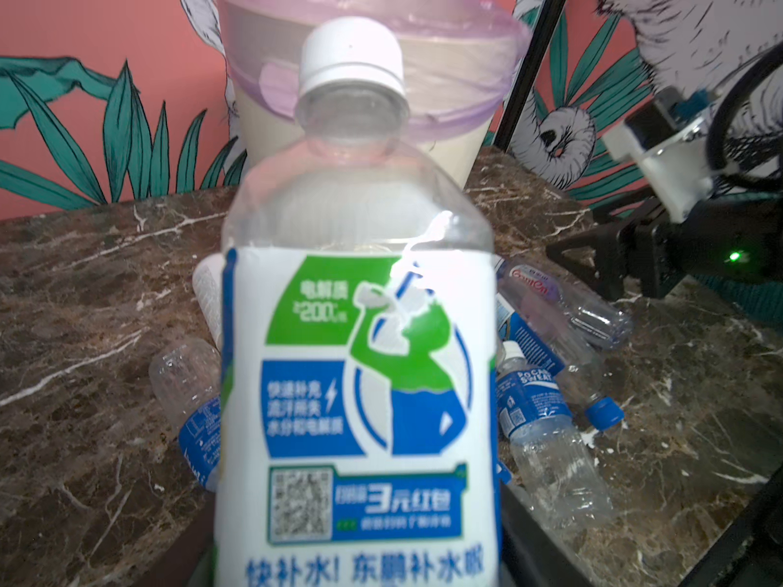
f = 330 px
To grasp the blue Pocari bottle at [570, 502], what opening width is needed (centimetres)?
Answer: 6.1 cm
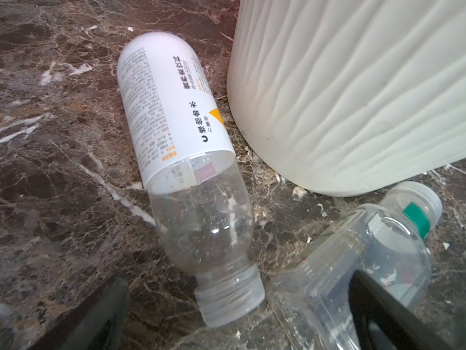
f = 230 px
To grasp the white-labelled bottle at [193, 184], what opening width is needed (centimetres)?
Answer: 5.9 cm
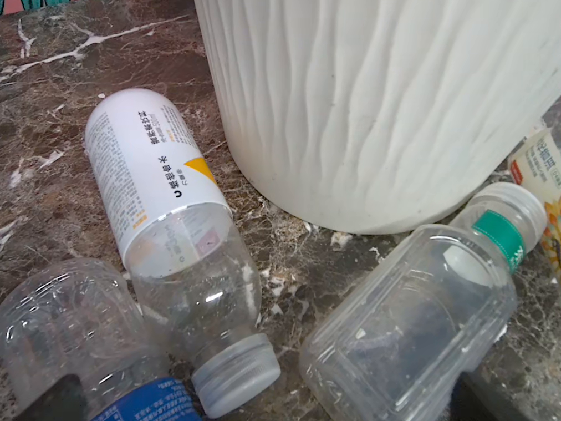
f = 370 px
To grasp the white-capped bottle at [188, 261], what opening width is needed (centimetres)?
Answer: 5.9 cm
